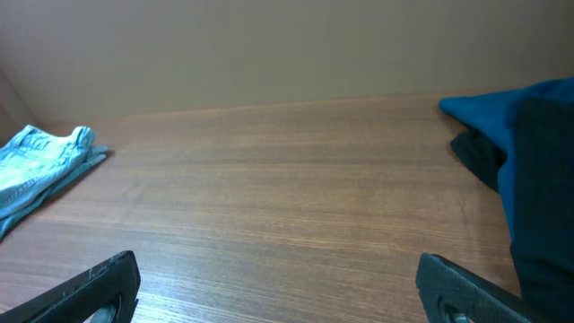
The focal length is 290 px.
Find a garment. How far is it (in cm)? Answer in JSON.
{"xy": [481, 156], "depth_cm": 35.9}
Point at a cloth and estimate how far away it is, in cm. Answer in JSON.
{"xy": [45, 160], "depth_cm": 55.9}
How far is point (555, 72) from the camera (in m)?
0.486
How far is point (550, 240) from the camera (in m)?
0.237
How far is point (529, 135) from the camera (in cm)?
33.8
